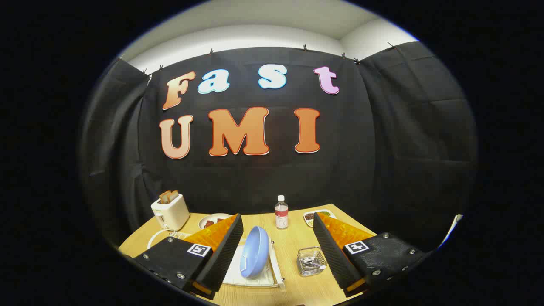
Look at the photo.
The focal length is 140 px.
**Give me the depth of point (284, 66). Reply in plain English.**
71.7 cm, roughly.

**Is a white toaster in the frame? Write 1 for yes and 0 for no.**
1

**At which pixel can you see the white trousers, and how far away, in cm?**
I can't spot any white trousers.

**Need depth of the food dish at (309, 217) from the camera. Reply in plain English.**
The depth is 60.2 cm.

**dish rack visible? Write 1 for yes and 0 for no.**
0

